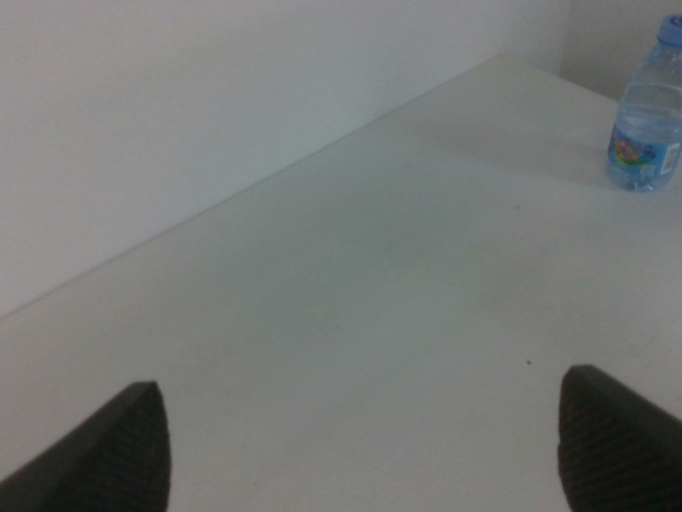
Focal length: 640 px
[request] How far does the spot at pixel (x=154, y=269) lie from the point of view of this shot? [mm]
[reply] 633mm
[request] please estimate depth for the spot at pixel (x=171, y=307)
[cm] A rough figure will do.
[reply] 59cm
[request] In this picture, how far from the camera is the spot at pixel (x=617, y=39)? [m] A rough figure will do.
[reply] 0.89m
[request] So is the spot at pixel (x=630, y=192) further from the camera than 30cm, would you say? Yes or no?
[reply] yes
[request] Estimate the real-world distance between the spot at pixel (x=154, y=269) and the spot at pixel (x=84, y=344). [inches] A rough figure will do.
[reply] 4in
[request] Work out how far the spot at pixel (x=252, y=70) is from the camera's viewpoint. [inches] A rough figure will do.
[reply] 24in
